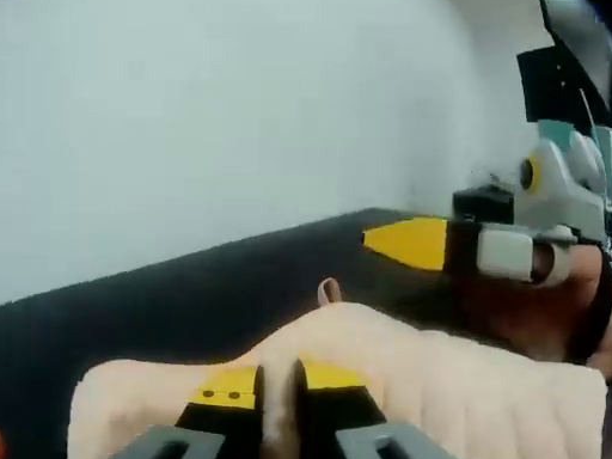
the point at x=129, y=286 range from camera: 25.0 cm
the black table at x=136, y=312 depth: 19.7 cm
farther from lens, the point at x=136, y=175 or the point at x=203, y=311: the point at x=136, y=175
